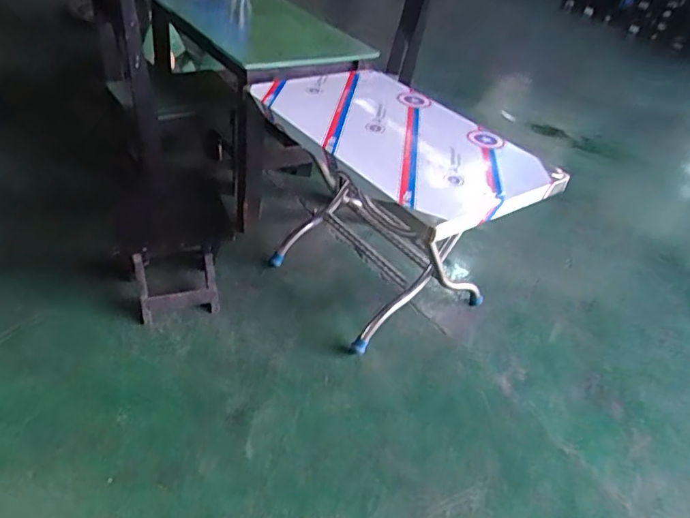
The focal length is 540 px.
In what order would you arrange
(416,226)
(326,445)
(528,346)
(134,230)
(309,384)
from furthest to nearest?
(134,230), (528,346), (309,384), (326,445), (416,226)

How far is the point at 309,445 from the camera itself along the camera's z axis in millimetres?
1335

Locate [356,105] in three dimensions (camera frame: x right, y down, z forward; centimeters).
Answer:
(4.5, -60.6, 214.0)

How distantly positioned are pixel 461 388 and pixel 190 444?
2.414 ft

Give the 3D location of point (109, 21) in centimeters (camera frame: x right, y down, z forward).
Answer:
(-72.1, -72.7, 165.4)

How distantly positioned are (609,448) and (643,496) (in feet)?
0.439

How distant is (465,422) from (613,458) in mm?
376

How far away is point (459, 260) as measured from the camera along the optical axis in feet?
6.686

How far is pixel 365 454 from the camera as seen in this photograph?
133.2 cm

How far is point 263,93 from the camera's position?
165.1 centimetres

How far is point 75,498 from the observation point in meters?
1.191

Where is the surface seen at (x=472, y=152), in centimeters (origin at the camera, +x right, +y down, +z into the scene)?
(36.9, -30.8, 156.1)

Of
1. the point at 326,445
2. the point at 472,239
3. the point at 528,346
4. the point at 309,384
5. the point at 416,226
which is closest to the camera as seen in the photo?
the point at 416,226

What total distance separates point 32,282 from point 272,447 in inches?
46.42

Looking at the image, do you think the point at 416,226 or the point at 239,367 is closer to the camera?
the point at 416,226

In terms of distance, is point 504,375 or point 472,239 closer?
point 504,375

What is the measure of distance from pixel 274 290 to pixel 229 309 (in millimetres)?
174

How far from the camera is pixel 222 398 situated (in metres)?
1.420

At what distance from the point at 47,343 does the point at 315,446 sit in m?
0.859

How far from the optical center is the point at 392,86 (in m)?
1.853

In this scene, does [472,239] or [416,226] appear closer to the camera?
[416,226]

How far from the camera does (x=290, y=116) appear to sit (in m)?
1.680

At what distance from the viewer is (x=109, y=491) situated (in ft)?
3.979
